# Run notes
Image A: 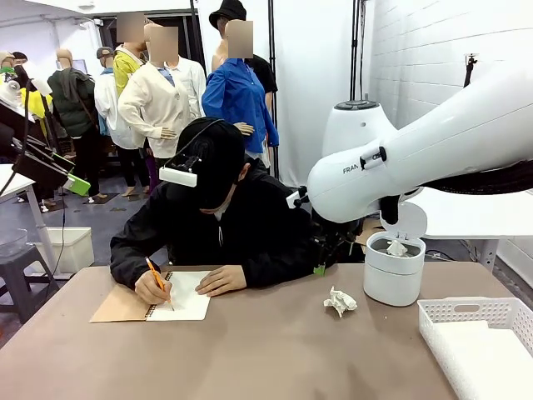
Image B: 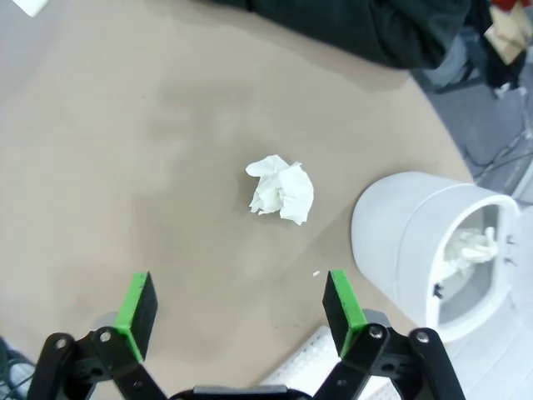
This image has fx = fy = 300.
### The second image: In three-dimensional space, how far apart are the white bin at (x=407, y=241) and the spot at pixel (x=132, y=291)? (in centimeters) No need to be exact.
approximately 20 centimeters

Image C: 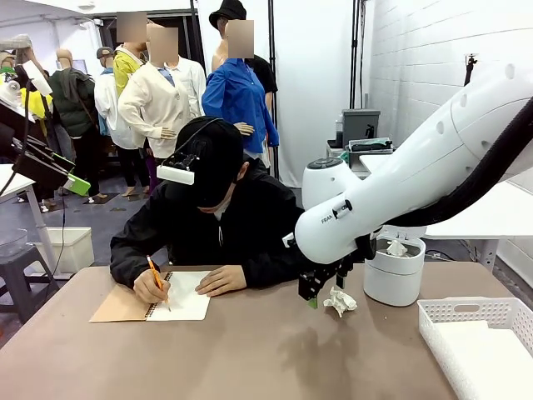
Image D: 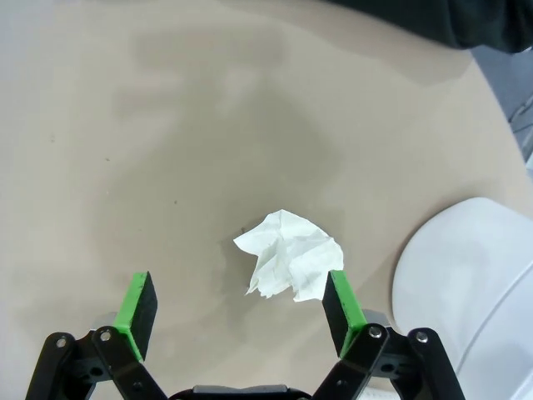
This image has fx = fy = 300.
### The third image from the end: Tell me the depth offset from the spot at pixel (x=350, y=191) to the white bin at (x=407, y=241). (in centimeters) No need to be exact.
approximately -9 centimeters

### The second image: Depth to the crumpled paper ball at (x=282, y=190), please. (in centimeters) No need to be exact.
approximately 27 centimeters

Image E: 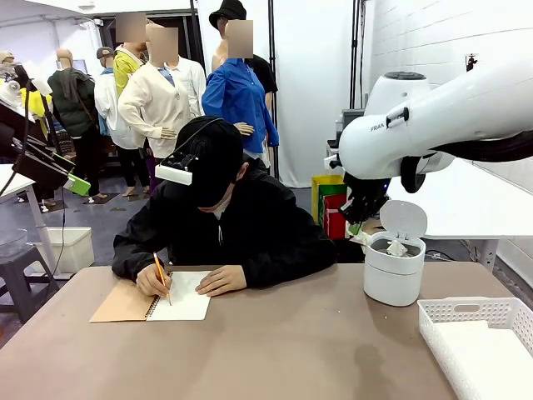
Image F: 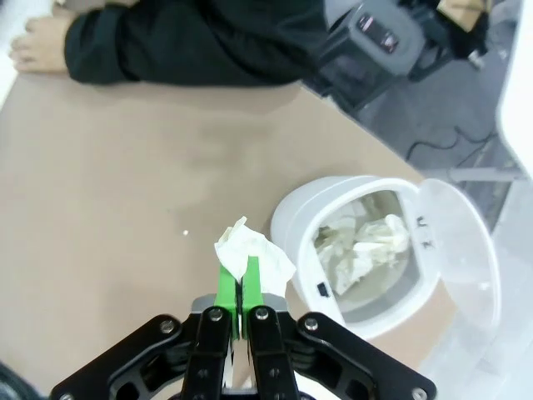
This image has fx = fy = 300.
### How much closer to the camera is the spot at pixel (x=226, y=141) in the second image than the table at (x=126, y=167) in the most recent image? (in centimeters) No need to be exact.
4 centimeters

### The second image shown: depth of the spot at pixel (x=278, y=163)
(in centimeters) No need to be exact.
approximately 28 centimeters

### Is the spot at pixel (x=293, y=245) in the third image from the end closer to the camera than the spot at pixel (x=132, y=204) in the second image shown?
yep

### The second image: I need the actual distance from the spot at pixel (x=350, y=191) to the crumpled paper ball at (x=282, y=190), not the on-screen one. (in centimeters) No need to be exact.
approximately 9 centimeters

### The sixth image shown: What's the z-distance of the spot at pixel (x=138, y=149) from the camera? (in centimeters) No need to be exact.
approximately 32 centimeters

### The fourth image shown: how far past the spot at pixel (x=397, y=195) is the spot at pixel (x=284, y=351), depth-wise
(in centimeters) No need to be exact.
approximately 3 centimeters

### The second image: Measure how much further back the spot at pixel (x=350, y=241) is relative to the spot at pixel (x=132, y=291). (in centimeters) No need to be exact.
approximately 21 centimeters

